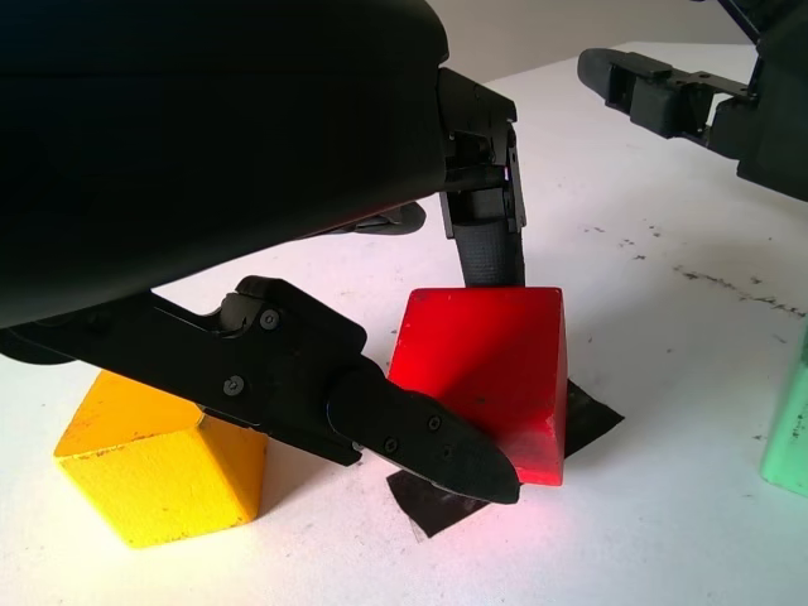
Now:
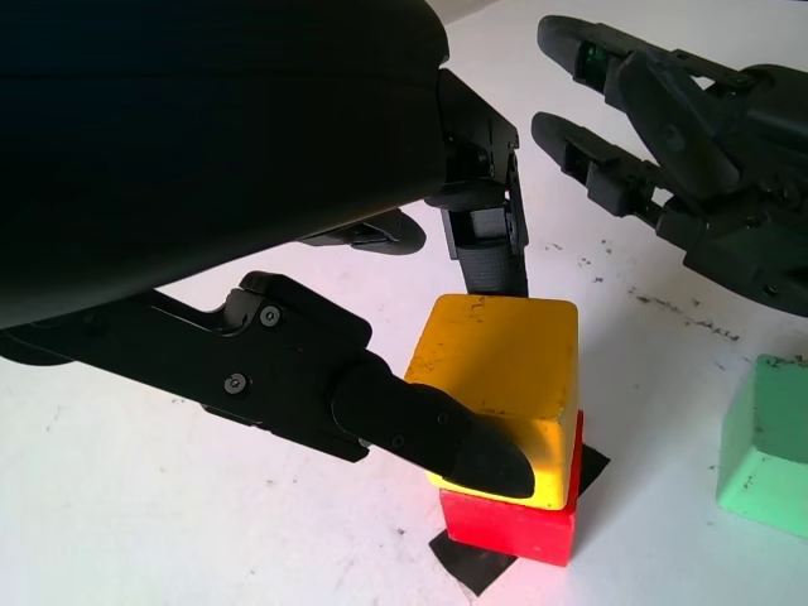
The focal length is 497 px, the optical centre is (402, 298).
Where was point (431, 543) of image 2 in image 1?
[389, 477]
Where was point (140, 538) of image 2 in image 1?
hidden
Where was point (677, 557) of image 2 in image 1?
[697, 530]
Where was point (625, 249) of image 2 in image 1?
[675, 233]
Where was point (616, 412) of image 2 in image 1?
[640, 374]
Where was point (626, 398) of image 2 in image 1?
[655, 362]
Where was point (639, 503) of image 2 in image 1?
[654, 466]
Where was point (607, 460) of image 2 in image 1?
[620, 418]
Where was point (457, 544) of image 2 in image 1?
[419, 482]
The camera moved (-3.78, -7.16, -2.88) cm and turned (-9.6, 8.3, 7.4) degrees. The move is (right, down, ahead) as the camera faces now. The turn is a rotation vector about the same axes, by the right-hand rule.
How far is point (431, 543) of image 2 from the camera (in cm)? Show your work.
In image 1: (389, 477)
Lens distortion: small
Corrected for the turn = (389, 477) rotated by (9.6, -8.3, -7.4) degrees = (336, 394)
Shift in y = 394 − 543 = -149 px
Pixels from centre = 394 − 298 = 96 px
Depth = (focal length × move down − pixels from centre × move ahead) / shift = (497 × (-7.16) − 96 × (-2.88)) / (-149) = (-3558.52 − (-276.48)) / (-149) = -3282.04 / (-149) = 22.0 cm
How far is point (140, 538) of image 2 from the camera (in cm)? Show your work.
In image 1: hidden, so can't triangulate
Depth by eye ≈ 24.8 cm
